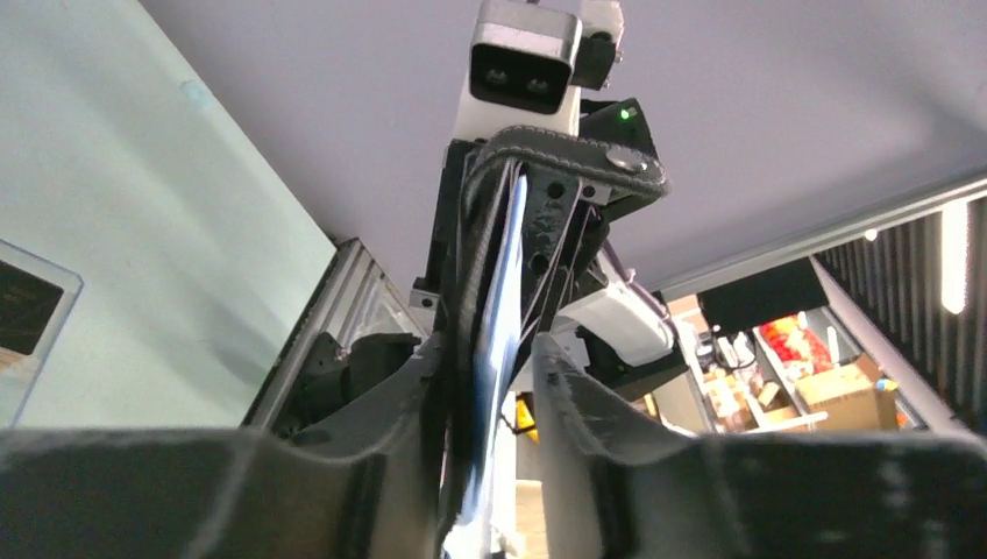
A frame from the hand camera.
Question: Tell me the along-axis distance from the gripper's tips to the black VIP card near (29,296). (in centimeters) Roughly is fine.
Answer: 12 cm

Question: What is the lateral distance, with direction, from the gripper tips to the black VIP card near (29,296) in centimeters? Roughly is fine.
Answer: Left 30 cm

